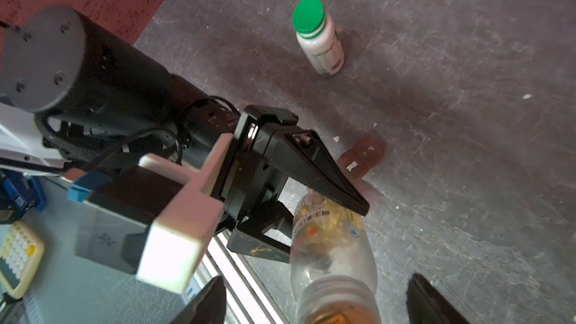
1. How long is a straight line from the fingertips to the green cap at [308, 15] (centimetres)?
27.3
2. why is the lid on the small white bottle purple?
it's not purple, it's green
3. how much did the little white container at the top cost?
can't tell from the photo
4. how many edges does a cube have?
12 edges
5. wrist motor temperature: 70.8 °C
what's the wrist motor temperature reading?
70.8 °C
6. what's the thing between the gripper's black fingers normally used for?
holding liquids, like a drink
